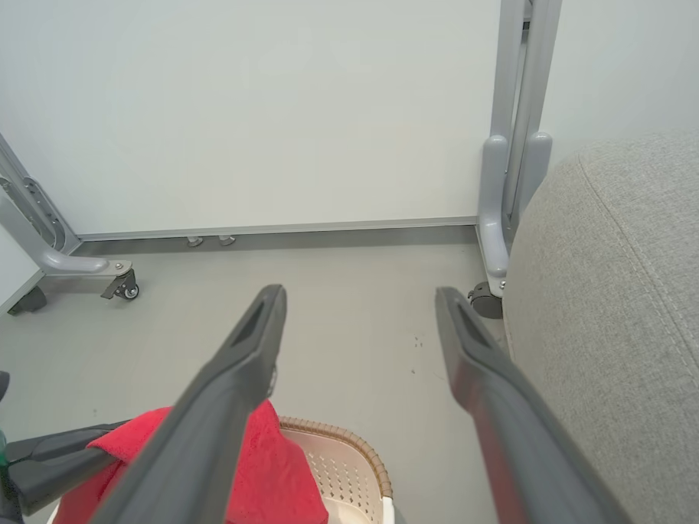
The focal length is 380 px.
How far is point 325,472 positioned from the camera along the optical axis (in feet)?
1.33

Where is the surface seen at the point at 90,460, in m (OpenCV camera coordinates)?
(-0.166, 0.128, 0.233)

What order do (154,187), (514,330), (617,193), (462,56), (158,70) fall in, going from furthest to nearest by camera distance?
(154,187) > (158,70) > (462,56) > (514,330) > (617,193)

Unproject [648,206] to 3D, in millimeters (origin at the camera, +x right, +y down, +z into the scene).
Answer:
(218, -41, 270)

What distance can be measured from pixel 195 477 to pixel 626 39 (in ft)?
2.31

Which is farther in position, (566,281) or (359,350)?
(359,350)

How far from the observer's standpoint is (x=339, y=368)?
0.60m

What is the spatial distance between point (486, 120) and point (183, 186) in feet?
1.94

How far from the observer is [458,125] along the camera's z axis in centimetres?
62.3

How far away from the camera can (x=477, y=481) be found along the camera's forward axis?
1.468 ft

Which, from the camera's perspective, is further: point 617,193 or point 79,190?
point 79,190

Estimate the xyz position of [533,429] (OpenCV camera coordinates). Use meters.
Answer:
(0.033, 0.030, 0.066)

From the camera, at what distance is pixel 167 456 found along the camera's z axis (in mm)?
61

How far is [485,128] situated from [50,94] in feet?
2.57

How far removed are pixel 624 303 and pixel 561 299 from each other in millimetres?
61

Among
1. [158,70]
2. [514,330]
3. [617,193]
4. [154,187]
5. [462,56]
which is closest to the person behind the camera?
[617,193]

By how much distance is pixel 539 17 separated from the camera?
513mm

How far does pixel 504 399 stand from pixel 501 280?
1.905 ft

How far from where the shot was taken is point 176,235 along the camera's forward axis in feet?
2.81

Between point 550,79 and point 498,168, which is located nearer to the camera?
point 550,79

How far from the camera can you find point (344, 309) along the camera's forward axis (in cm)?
69.1

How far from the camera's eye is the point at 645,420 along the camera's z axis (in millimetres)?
196

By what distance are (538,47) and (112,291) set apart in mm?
872
